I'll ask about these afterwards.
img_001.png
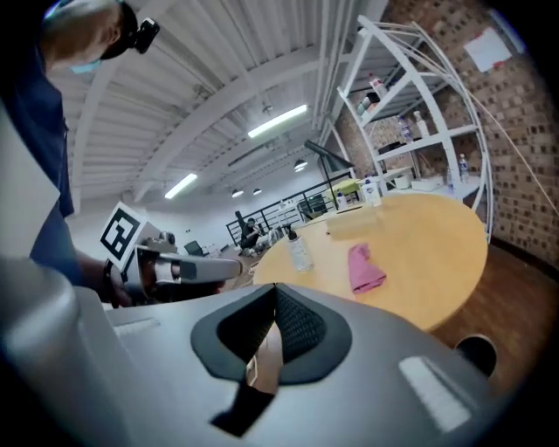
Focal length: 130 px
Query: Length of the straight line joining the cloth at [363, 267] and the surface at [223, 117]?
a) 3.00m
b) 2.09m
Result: a
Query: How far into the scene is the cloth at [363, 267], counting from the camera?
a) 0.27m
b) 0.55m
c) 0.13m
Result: a
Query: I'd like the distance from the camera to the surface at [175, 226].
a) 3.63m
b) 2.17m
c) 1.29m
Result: a
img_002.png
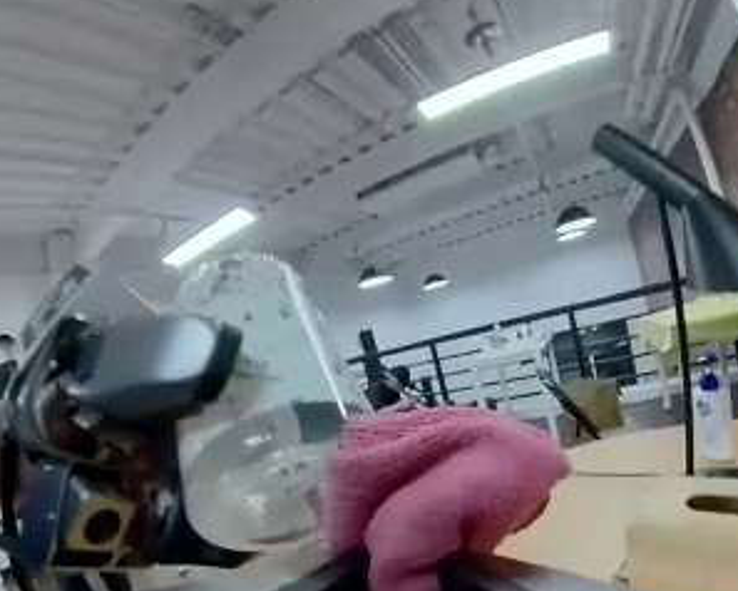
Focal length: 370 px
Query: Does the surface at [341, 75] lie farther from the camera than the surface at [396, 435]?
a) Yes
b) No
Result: a
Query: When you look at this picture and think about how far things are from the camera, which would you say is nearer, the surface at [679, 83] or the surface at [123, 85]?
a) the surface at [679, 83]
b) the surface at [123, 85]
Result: b
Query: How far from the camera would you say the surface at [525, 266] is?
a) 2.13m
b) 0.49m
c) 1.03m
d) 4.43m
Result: d
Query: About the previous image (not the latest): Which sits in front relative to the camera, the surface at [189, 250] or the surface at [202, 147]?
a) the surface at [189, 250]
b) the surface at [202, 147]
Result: b
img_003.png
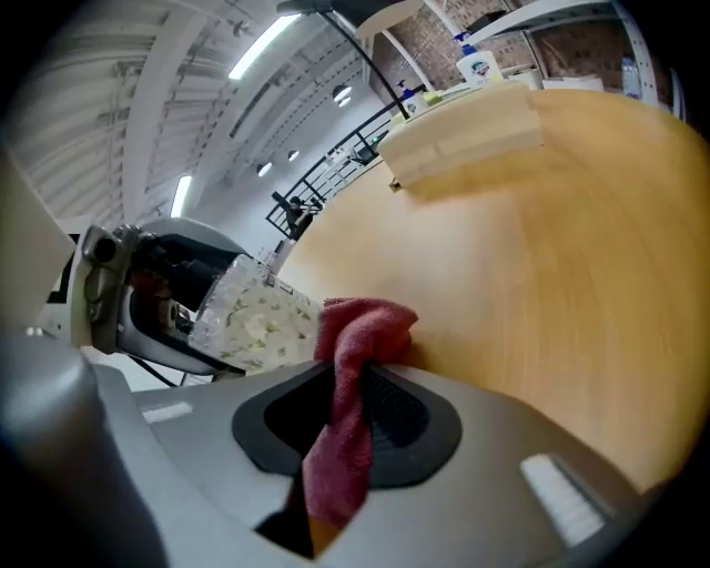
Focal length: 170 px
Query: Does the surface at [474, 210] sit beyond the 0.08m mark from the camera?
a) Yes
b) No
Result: a
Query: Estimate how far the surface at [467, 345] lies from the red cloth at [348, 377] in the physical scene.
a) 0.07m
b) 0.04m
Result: a
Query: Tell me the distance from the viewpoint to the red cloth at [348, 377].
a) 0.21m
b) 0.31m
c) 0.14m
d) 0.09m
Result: d
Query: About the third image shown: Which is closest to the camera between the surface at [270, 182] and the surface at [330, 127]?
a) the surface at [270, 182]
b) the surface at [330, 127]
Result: b
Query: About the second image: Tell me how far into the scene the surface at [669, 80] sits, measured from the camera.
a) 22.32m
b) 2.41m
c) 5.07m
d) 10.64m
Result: b
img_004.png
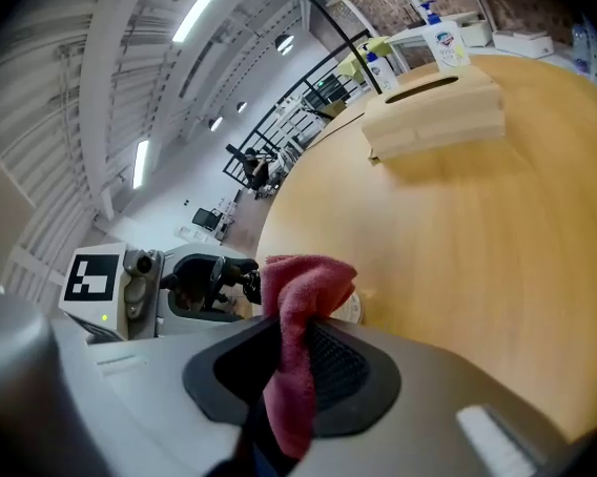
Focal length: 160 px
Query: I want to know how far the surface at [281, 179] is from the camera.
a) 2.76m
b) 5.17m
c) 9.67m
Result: a
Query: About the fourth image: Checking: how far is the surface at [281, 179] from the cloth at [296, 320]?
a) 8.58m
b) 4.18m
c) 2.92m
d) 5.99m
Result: c
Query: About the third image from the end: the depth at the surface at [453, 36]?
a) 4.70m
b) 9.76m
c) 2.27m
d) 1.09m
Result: c
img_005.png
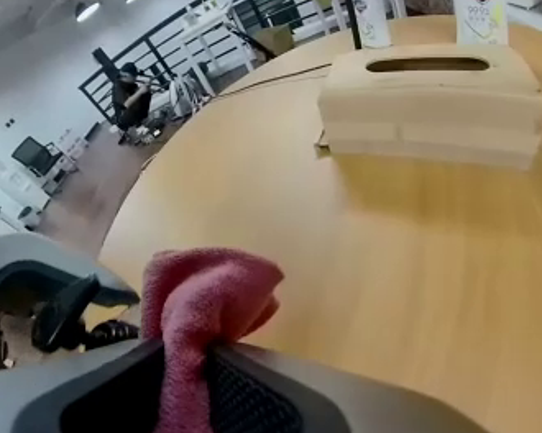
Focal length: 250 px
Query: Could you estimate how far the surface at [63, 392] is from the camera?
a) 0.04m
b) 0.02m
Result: a
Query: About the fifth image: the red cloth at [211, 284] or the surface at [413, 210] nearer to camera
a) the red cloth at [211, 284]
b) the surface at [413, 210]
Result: a
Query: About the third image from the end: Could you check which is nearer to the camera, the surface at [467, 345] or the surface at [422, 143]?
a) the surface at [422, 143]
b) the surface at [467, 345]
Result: b
